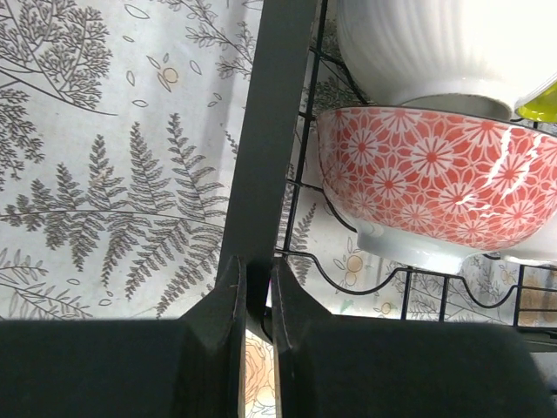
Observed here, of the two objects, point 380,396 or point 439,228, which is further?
point 439,228

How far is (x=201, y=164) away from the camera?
0.19m

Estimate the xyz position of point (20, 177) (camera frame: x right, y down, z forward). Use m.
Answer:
(-0.109, -0.013, 0.154)

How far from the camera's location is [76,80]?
164mm

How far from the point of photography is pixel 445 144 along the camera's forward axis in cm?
13.0

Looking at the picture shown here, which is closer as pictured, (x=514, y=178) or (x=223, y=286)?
(x=223, y=286)

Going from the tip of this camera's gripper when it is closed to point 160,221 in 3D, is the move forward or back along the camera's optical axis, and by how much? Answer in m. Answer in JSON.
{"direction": "forward", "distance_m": 0.033}

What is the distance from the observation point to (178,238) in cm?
18.7

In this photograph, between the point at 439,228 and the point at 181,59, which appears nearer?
the point at 439,228

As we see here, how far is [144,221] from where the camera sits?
17.9 centimetres

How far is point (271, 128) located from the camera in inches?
5.30

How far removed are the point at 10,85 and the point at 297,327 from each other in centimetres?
15.7

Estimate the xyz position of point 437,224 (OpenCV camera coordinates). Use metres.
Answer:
(0.059, 0.006, 0.141)

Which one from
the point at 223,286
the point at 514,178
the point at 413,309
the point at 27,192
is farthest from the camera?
the point at 413,309

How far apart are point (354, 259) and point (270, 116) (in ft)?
0.45

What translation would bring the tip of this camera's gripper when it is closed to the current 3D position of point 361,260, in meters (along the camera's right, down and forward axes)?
(0.060, 0.014, 0.098)

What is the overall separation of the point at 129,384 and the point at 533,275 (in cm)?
41.0

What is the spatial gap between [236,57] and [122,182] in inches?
3.57

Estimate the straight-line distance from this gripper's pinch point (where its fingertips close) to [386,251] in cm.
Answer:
5.3

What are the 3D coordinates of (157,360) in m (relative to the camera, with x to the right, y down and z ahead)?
(-0.011, 0.013, 0.032)

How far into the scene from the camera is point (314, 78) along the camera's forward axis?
0.23m

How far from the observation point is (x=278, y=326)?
0.08 metres

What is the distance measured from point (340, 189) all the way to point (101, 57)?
0.12 meters

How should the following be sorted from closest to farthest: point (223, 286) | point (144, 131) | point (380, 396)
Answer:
point (380, 396) < point (223, 286) < point (144, 131)

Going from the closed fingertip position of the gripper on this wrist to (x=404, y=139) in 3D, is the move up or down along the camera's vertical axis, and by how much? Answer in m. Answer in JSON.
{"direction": "up", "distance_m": 0.045}

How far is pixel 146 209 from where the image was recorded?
0.18 metres

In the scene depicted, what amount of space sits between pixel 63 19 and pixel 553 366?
1.574ft
